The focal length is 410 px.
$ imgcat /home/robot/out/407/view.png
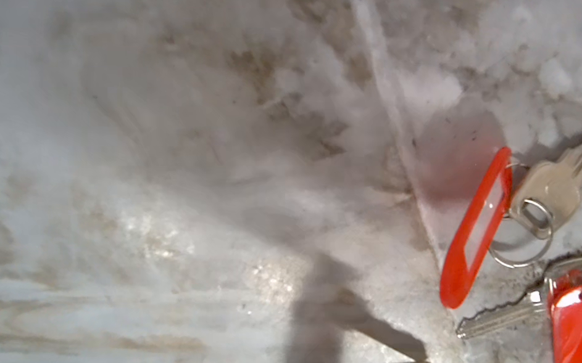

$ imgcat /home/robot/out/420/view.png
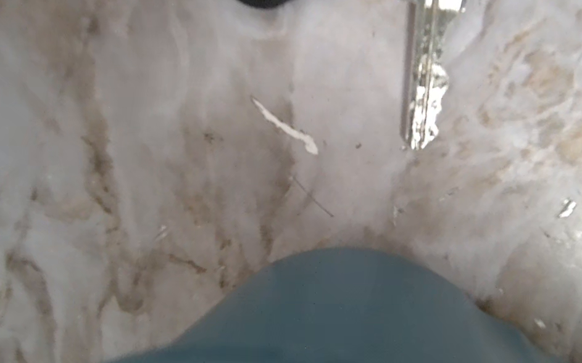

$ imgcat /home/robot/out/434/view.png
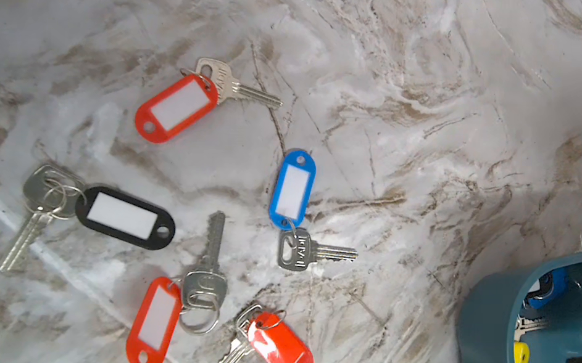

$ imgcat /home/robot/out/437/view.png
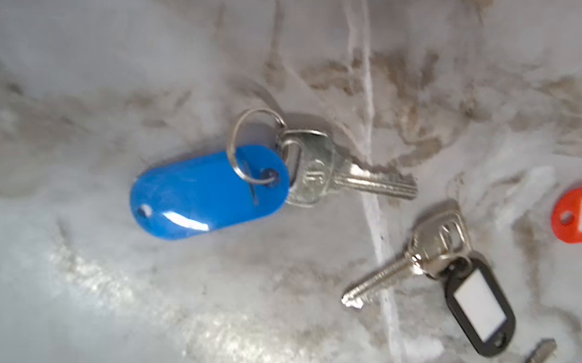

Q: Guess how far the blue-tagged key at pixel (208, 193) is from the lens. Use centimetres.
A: ~12.9 cm
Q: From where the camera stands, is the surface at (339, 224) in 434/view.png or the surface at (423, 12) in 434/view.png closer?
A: the surface at (339, 224) in 434/view.png
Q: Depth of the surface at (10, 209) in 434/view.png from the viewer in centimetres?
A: ~22.8 cm
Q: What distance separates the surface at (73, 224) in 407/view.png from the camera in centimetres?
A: ~12.8 cm
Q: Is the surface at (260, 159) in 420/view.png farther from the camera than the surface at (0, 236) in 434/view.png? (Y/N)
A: N
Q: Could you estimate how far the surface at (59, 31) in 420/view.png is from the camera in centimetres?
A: ~11.3 cm
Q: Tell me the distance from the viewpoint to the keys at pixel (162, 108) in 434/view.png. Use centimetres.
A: ~25.0 cm
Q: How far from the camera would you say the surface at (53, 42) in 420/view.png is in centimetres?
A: ~11.4 cm
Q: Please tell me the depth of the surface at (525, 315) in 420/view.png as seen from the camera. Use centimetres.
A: ~9.4 cm
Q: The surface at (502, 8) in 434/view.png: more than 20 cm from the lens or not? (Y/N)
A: Y
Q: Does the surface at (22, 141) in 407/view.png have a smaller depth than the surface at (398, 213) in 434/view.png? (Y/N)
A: Y
